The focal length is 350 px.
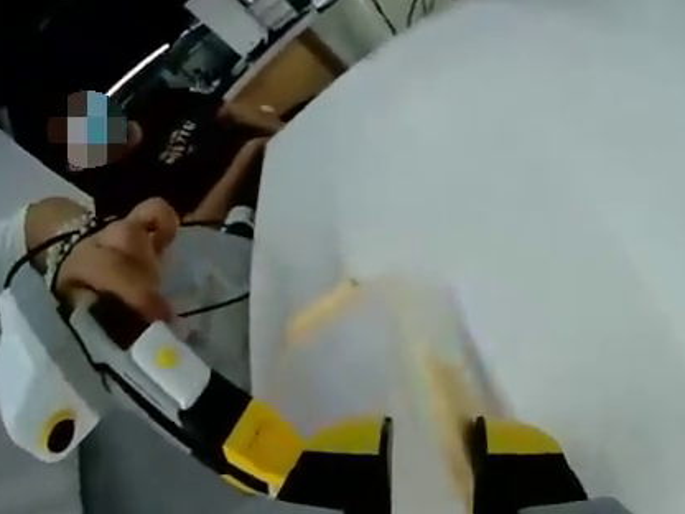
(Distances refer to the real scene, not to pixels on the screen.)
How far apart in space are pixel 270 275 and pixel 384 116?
0.730ft

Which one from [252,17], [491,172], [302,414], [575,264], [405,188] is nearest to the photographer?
[575,264]

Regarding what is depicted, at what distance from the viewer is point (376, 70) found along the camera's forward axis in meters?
0.474

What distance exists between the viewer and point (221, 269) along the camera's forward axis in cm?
43.4

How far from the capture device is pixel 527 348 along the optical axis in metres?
0.163

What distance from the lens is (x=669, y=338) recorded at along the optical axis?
0.108m

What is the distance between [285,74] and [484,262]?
1810mm

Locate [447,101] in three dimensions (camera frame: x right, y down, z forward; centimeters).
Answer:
(9.7, -15.8, 31.3)

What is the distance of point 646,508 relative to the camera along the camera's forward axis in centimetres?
7.9

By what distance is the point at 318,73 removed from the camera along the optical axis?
1705 mm

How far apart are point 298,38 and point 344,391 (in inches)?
72.10

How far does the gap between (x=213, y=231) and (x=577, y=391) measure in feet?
1.476

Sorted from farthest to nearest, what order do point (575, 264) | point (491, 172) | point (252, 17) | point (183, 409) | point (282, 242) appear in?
1. point (252, 17)
2. point (282, 242)
3. point (491, 172)
4. point (575, 264)
5. point (183, 409)

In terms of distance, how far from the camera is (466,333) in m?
0.194

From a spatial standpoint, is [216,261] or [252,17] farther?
[252,17]

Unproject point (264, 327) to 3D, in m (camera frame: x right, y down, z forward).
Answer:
(-0.084, 0.071, 0.354)

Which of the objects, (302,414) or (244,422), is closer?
(244,422)

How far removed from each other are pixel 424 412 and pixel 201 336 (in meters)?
0.284

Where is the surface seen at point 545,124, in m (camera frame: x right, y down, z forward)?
(0.148, -0.104, 0.217)

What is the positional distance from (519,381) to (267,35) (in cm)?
251.4

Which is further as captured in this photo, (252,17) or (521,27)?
(252,17)

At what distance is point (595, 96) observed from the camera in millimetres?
194

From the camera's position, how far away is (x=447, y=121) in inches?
11.73
